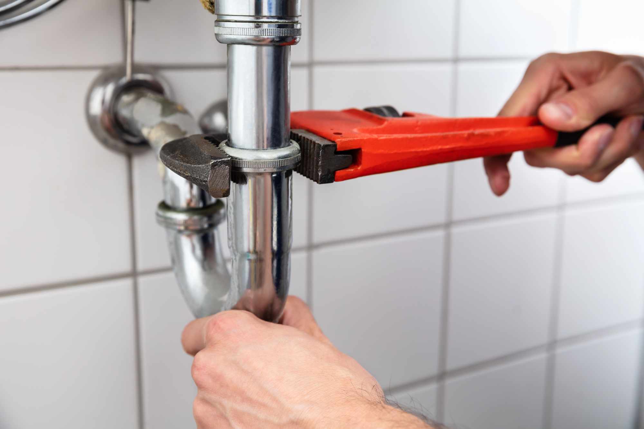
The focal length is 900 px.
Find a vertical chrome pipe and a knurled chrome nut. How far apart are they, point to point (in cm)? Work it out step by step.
Vertical chrome pipe: pixel (259, 96), depth ≈ 44.5 cm
Knurled chrome nut: pixel (257, 33), depth ≈ 43.1 cm
Offset across the image ≈ 2.8 cm
Depth offset = 44.5 - 43.1 = 1.4 cm
Distance = √(offset across the image² + depth offset²) = √(2.8² + 1.4²) = 3.1 cm
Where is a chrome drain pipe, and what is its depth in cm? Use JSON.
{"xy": [181, 203], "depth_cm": 53.8}
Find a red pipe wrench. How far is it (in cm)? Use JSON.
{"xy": [407, 140], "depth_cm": 48.7}
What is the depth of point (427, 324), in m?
0.80
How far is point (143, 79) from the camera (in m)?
0.59
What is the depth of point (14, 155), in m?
0.58
